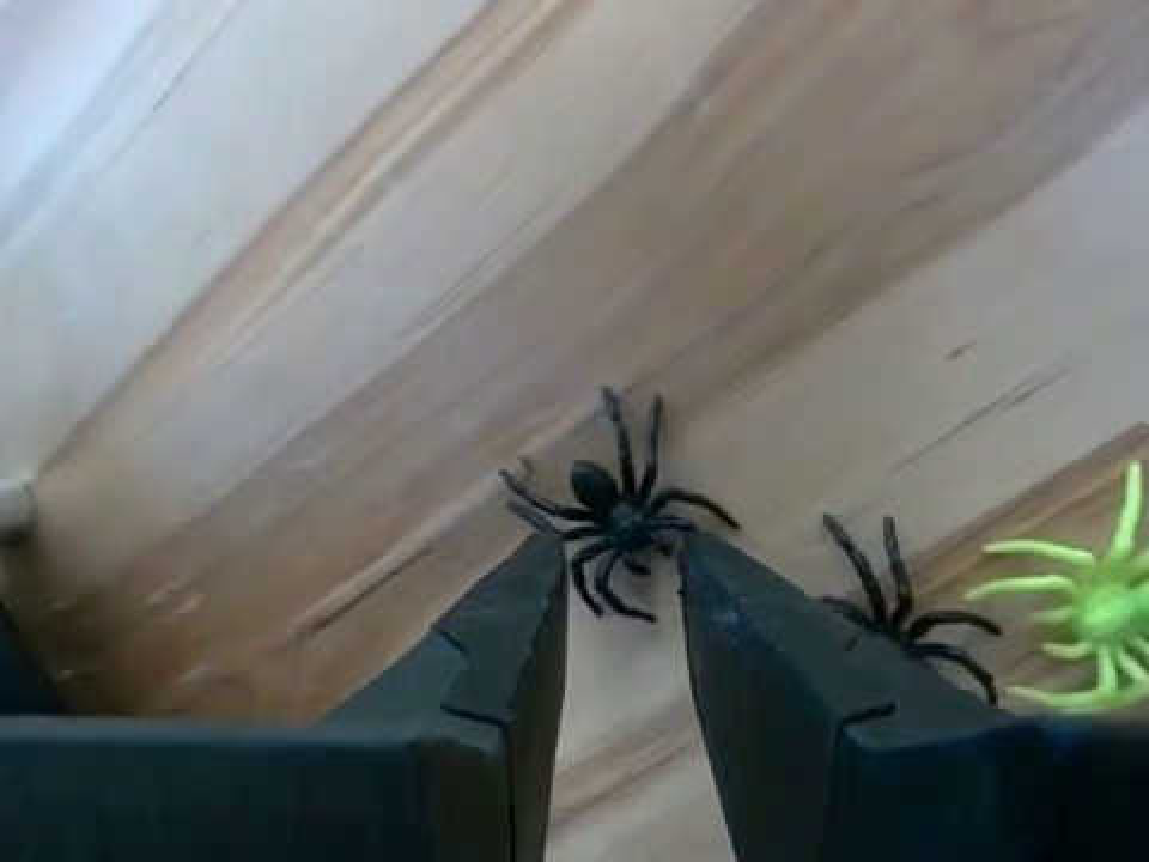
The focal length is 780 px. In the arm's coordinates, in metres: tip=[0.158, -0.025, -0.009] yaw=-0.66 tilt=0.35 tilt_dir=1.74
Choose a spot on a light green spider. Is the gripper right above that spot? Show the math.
Light green spider: at (1119, 597)
Going straight down, the gripper lands at: (638, 562)
Error right in the image ≈ 0.061 m
Error up in the image ≈ 0.000 m
Image right, in the arm's axes = (cos(yaw), sin(yaw)) = (cos(-0.66), sin(-0.66)) = (0.790, -0.613)
Image up, in the arm's axes = (-sin(yaw), cos(yaw)) = (0.613, 0.790)
Move = error right · image right + error up · image up = 0.061 · (0.790, -0.613) + 0.000 · (0.613, 0.790) = (0.048, -0.037) m
Target = tip + move = (0.158, -0.025) + (0.048, -0.037) = (0.206, -0.062) m
Length of the move = √(0.048² + (-0.037)²) = 0.061 m
Lined up (within 0.02 m)? 0.061 ≥ 0.02, so no
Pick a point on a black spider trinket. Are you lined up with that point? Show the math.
Black spider trinket: at (613, 508)
Going straight down, the gripper lands at: (638, 562)
Error right in the image ≈ -0.005 m
Error up in the image ≈ 0.008 m
Image right, in the arm's axes = (cos(yaw), sin(yaw)) = (cos(-0.66), sin(-0.66)) = (0.790, -0.613)
Image up, in the arm's axes = (-sin(yaw), cos(yaw)) = (0.613, 0.790)
Move = error right · image right + error up · image up = -0.005 · (0.790, -0.613) + 0.008 · (0.613, 0.790) = (0.001, 0.009) m
Target = tip + move = (0.158, -0.025) + (0.001, 0.009) = (0.159, -0.016) m
Length of the move = √(0.001² + 0.009²) = 0.009 m
Lined up (within 0.02 m)? 0.009 < 0.02, so yes
